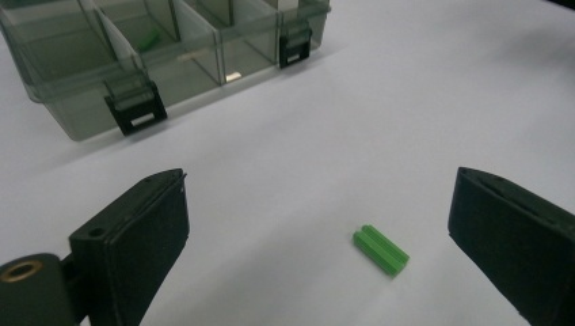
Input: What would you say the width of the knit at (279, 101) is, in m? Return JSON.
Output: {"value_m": null}
